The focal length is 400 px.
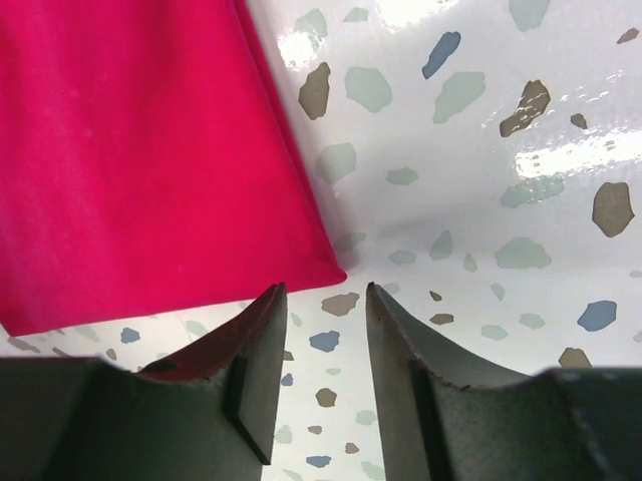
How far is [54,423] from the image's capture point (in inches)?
1.22

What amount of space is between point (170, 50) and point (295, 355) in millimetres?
156

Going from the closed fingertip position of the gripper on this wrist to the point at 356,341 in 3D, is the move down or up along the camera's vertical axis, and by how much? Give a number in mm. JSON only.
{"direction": "down", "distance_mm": 30}

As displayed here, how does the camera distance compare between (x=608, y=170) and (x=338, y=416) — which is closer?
(x=608, y=170)

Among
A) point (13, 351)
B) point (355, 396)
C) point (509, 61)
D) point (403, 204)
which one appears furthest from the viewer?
point (13, 351)

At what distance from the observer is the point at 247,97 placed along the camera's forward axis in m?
0.146

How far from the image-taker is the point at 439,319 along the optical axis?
7.02 inches

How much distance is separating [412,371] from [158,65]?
14.8 cm

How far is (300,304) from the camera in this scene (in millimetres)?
198

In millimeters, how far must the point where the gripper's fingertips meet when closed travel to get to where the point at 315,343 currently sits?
67

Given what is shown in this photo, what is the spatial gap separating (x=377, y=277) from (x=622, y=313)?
0.097 meters

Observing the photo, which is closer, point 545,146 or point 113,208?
point 545,146

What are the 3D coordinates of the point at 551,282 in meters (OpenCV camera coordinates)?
(0.088, 0.014, 0.155)

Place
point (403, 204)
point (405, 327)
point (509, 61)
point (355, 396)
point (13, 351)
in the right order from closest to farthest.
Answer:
1. point (405, 327)
2. point (509, 61)
3. point (403, 204)
4. point (355, 396)
5. point (13, 351)

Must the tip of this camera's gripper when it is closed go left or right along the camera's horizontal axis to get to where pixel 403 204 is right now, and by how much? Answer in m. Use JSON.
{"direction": "right", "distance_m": 0.031}

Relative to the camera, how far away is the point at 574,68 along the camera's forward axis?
0.401ft

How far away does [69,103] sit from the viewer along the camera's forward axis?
0.171 meters

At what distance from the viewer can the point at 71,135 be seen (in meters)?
0.182

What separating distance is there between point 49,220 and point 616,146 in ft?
0.858

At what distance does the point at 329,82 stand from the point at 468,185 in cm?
6.5

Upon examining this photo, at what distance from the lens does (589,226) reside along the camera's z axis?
14.2cm

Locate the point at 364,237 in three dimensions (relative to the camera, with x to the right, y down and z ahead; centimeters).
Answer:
(1.5, -0.4, 17.1)

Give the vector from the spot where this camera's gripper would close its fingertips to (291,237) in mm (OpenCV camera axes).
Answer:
(-15, -22, 23)

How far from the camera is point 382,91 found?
0.142 meters

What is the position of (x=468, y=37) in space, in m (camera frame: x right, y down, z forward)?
(0.045, -0.068, 0.127)

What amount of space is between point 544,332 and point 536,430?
0.494 ft

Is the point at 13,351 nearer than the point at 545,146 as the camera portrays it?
No
